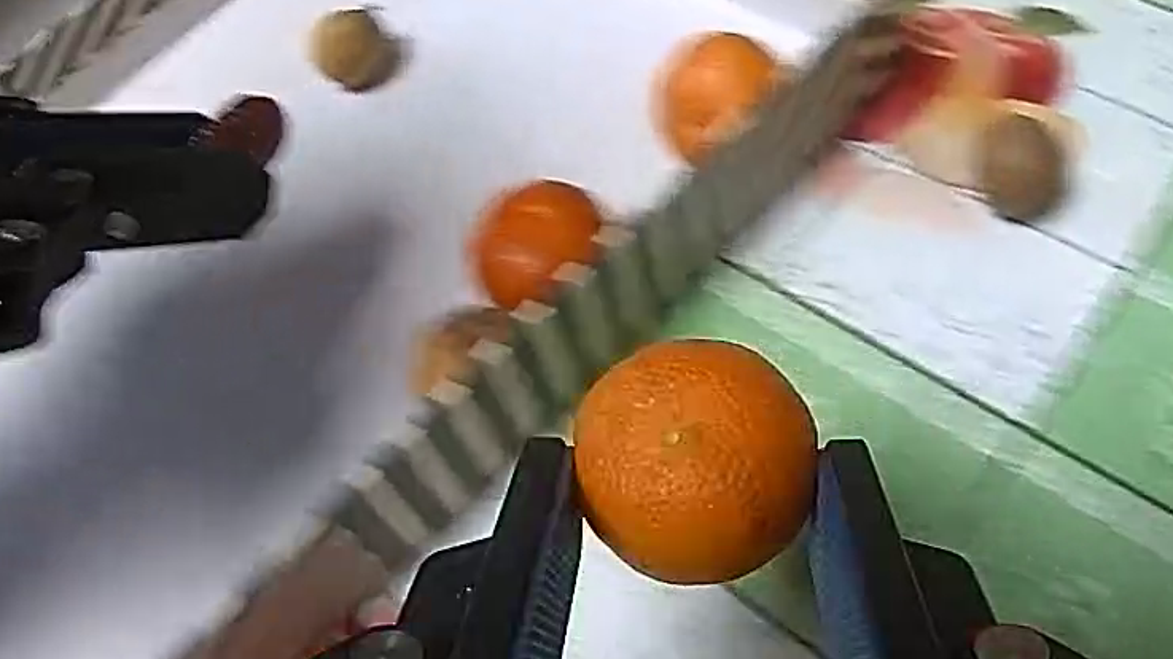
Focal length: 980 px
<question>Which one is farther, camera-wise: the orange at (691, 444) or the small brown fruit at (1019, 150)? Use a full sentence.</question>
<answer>Looking at the orange at (691, 444) and the small brown fruit at (1019, 150), the one further back is the small brown fruit.</answer>
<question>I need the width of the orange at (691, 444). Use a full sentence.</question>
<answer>The real width of the orange at (691, 444) is roughly 2.8 centimeters.</answer>
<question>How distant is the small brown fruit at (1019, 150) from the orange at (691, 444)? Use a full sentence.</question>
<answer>The Euclidean distance from the orange at (691, 444) to the small brown fruit at (1019, 150) measures 13.0 centimeters.</answer>
